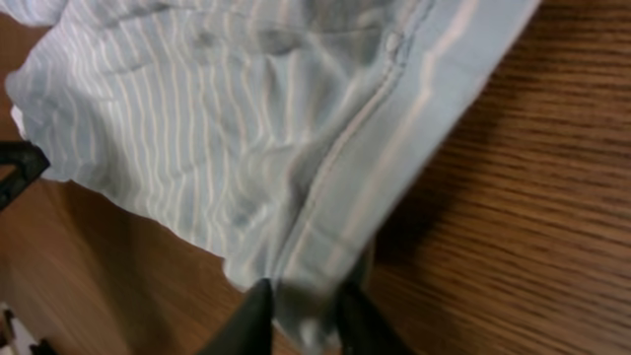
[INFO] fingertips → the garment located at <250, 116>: 6 cm
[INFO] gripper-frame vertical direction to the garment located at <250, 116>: up
